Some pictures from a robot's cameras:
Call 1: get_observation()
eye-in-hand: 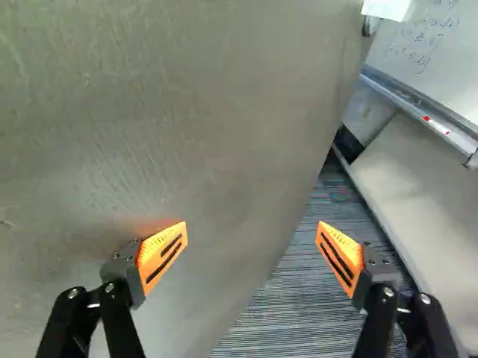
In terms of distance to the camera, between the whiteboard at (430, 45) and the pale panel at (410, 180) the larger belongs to the pale panel.
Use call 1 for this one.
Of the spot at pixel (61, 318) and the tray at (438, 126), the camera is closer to the spot at pixel (61, 318).
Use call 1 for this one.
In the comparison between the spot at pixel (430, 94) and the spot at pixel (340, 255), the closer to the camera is the spot at pixel (340, 255).
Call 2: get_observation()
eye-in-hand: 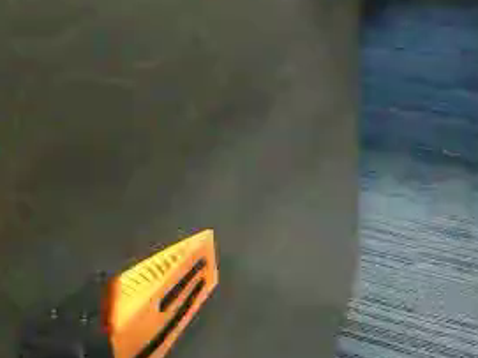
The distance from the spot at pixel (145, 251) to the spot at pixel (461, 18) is two hundred twenty-one centimetres.
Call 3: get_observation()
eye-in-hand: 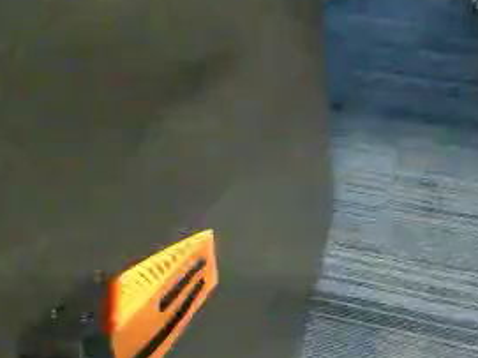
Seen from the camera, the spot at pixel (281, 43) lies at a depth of fifty-six centimetres.
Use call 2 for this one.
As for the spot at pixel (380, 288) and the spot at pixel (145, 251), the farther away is the spot at pixel (380, 288).
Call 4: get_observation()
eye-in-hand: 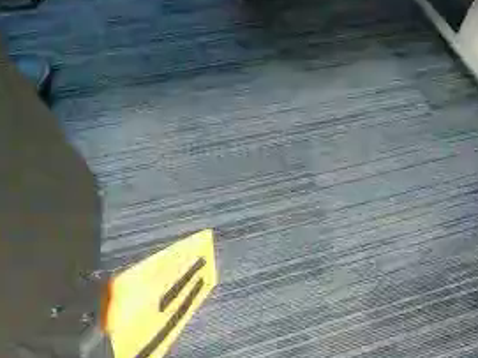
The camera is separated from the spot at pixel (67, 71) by one hundred seventy-six centimetres.
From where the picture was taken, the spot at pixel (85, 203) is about one hundred twenty-one centimetres away.
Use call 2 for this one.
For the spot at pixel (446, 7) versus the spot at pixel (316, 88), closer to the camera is the spot at pixel (316, 88).
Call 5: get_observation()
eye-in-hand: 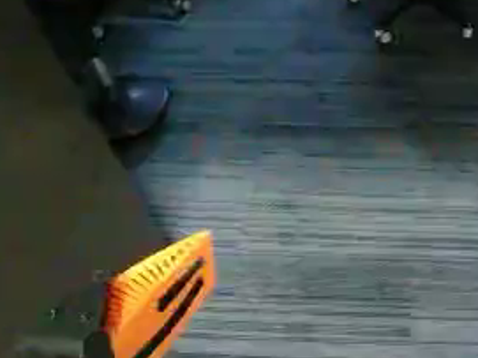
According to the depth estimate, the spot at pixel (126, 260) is ninety-five centimetres from the camera.
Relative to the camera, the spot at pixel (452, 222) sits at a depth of one hundred five centimetres.
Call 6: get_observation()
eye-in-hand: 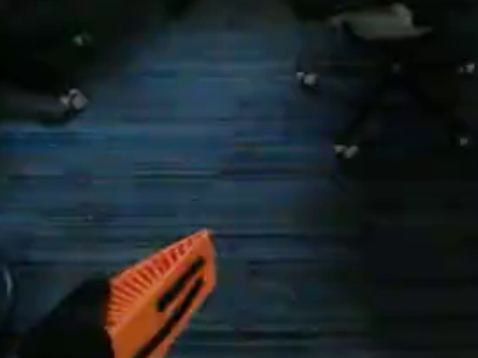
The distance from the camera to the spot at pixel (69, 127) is one hundred fifty-three centimetres.
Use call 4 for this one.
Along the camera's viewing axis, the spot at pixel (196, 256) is nineteen centimetres out.
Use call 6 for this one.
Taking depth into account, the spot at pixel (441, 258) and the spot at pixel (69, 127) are one hundred twenty-one centimetres apart.
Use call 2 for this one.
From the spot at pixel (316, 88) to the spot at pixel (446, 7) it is two hundred three centimetres.
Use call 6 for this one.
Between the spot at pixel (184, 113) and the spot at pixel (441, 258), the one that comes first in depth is the spot at pixel (441, 258).
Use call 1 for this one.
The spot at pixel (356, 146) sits one hundred sixty-four centimetres from the camera.
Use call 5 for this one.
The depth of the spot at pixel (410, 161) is one hundred twenty-one centimetres.
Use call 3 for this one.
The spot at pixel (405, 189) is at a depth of one hundred seventeen centimetres.
